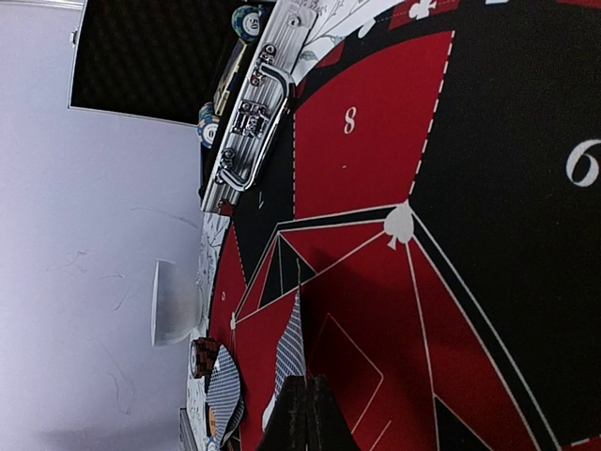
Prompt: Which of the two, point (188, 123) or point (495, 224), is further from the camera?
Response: point (188, 123)

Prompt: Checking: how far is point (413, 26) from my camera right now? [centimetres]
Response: approx. 11.3 centimeters

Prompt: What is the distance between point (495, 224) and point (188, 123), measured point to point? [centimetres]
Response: approx. 44.9 centimeters

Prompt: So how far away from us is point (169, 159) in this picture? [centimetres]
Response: approx. 50.5 centimeters

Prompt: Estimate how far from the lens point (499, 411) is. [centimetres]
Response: approx. 6.3 centimeters

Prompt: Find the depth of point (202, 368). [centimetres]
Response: approx. 27.1 centimeters

